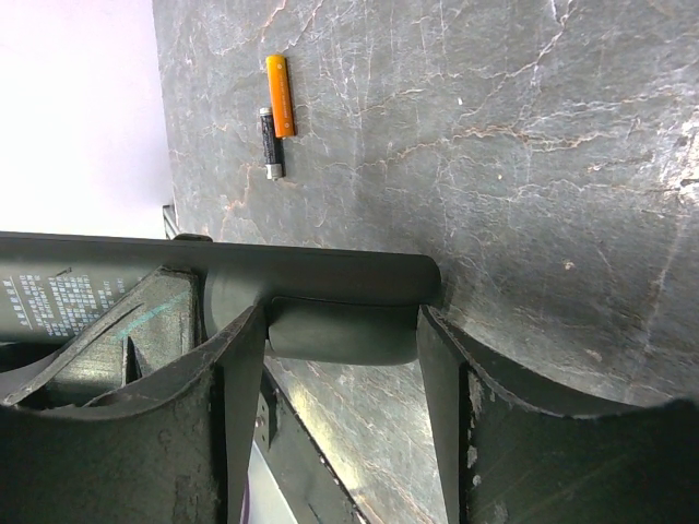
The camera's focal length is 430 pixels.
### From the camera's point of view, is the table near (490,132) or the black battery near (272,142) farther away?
the black battery

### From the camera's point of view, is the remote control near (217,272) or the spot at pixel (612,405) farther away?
the remote control near (217,272)

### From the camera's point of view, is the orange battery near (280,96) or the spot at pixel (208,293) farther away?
the orange battery near (280,96)

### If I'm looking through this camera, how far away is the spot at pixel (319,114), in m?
0.215 m

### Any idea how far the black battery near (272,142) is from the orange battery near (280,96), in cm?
3.1 cm

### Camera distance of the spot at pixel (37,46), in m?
0.464 m

